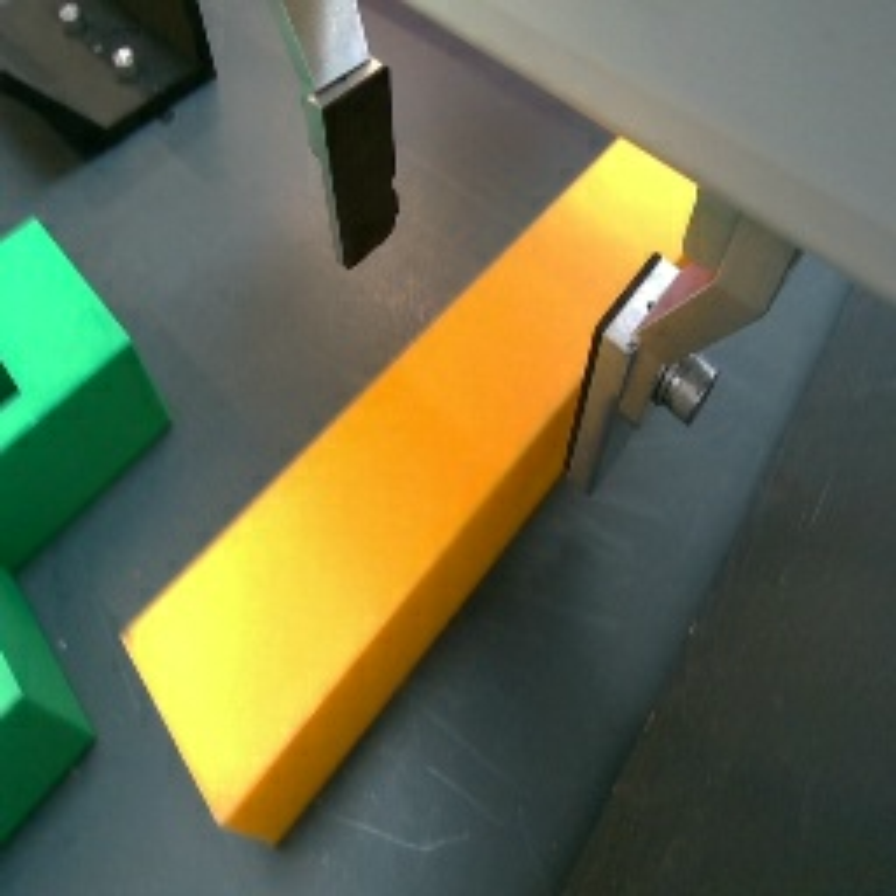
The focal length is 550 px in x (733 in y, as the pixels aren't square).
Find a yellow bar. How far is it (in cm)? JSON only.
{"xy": [274, 652], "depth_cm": 10.9}
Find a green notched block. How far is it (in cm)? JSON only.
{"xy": [78, 404], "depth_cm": 14.9}
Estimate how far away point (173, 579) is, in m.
0.155
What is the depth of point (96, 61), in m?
0.261
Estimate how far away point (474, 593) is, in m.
0.152
